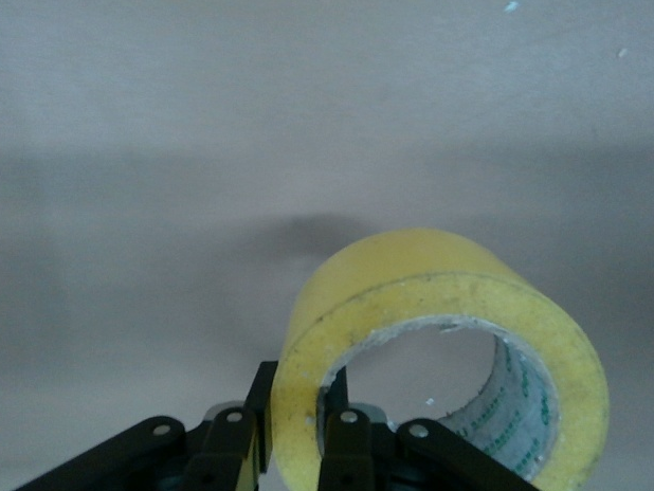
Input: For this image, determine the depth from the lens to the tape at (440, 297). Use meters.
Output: 0.121 m.
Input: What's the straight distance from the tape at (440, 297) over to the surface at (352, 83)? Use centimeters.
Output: 15.6 cm.
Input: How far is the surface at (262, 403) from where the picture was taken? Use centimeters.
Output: 12.9 cm.
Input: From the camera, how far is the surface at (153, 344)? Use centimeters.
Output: 27.4 cm.
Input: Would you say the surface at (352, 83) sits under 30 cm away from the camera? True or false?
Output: True.
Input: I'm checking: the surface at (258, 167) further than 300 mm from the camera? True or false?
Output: False.
